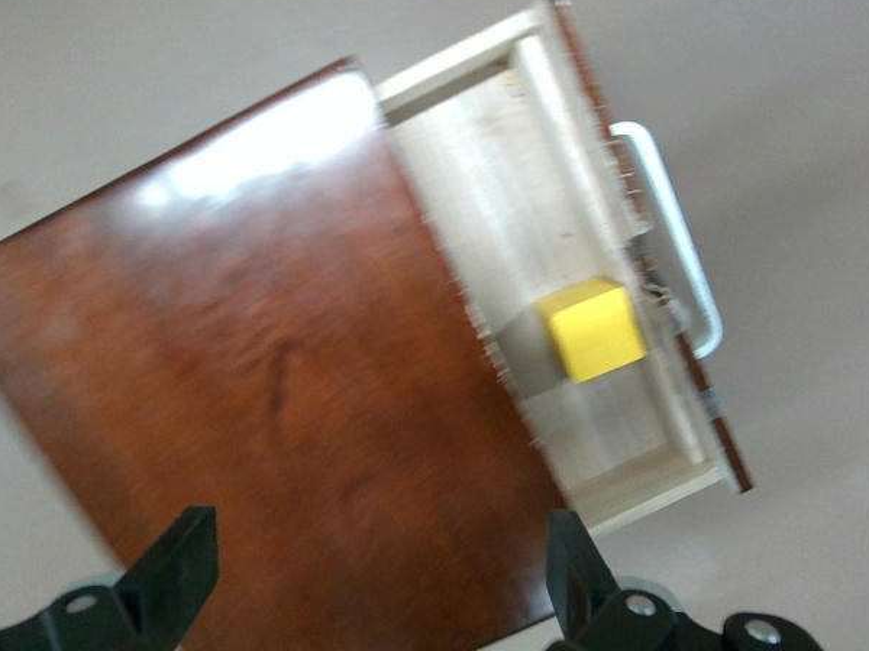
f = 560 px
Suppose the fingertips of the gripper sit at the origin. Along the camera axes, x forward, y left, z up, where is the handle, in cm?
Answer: 19.4, -15.3, 17.1
